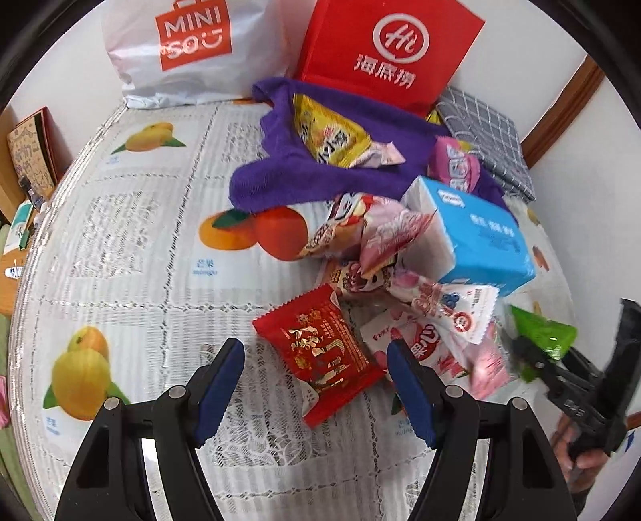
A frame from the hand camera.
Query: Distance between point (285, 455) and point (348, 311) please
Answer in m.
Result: 0.105 m
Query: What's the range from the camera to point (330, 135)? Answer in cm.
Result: 19.9 cm
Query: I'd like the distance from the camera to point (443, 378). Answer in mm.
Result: 149 mm
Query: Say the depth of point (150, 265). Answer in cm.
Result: 14.3 cm
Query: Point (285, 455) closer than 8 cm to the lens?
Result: no
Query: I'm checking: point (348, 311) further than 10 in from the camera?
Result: no
